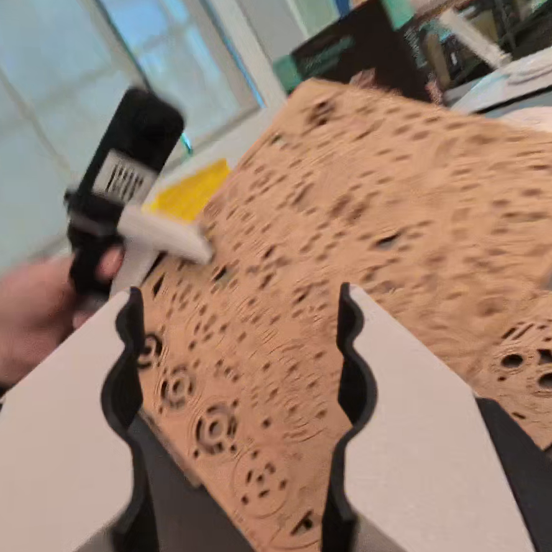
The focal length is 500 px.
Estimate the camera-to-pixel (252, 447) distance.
18 centimetres
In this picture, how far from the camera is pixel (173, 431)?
21 centimetres
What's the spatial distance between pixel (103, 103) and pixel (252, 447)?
340 centimetres
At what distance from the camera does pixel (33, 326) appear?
31 centimetres
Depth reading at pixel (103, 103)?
321 centimetres
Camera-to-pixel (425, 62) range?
59 centimetres
